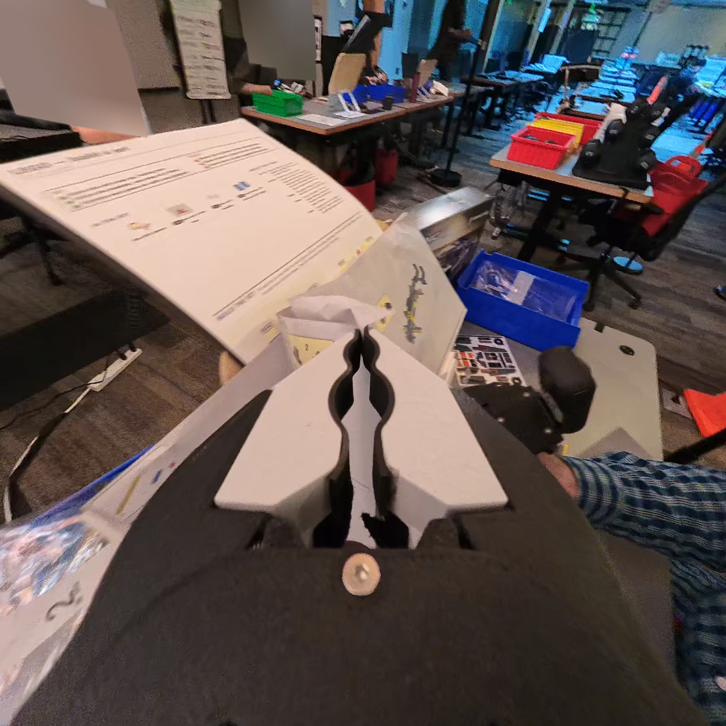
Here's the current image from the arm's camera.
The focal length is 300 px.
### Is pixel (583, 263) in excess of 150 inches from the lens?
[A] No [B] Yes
A

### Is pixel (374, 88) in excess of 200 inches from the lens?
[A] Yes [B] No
B

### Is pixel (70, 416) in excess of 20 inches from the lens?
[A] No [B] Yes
B

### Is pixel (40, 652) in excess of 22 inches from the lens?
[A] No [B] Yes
A

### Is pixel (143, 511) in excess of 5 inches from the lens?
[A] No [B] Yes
A

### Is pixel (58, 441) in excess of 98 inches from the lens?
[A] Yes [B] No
B

